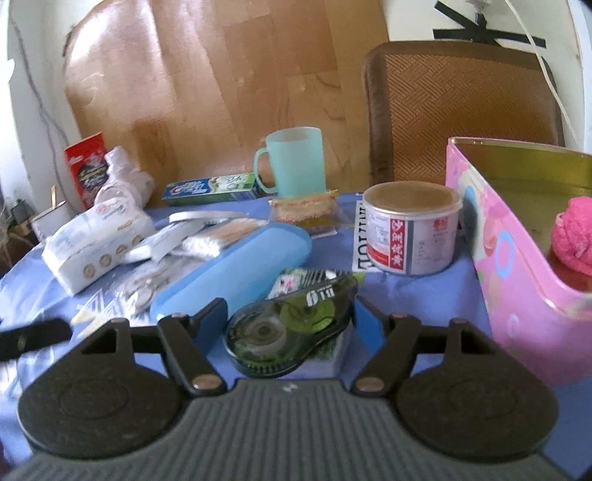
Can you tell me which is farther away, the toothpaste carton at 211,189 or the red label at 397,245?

The toothpaste carton.

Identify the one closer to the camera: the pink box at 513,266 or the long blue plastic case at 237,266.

The pink box.

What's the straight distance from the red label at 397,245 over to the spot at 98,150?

0.549 m.

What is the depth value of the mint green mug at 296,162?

0.367 m.

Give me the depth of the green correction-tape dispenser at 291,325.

0.117 m.

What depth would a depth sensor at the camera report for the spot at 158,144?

0.525 m.

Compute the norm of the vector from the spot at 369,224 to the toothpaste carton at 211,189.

0.321 m.

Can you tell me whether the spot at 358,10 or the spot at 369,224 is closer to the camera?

The spot at 369,224.

